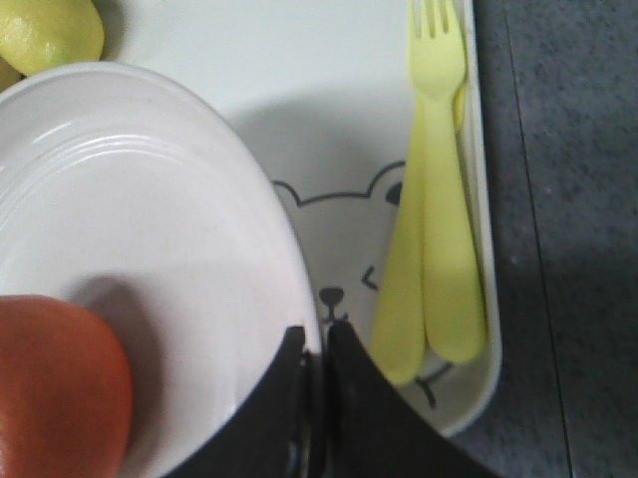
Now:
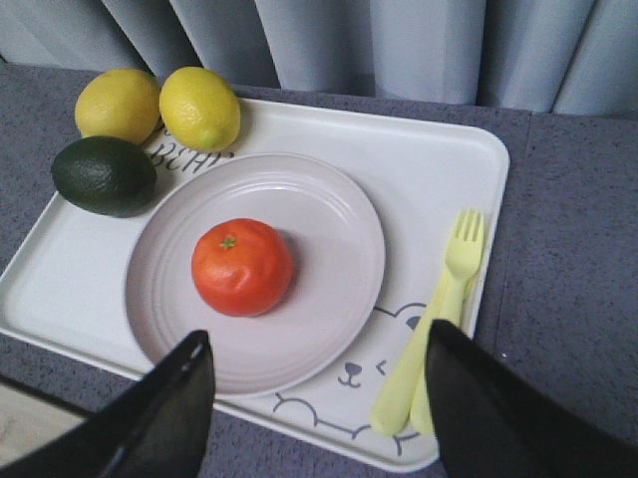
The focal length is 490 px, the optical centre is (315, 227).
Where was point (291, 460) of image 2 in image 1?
hidden
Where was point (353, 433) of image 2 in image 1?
hidden
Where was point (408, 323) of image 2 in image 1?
[388, 198]
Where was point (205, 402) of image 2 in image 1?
on the gripper
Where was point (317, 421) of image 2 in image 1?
hidden
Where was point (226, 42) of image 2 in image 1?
out of view
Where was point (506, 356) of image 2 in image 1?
[553, 187]
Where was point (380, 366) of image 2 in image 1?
[367, 278]
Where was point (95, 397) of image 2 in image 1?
hidden
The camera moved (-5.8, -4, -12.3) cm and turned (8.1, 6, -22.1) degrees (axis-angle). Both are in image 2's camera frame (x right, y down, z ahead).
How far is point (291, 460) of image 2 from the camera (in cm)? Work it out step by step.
Match in image 1: hidden, so can't triangulate
Depth ≈ 31.2 cm
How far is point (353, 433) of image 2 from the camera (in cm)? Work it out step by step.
Match in image 1: hidden, so can't triangulate
Depth ≈ 30.9 cm
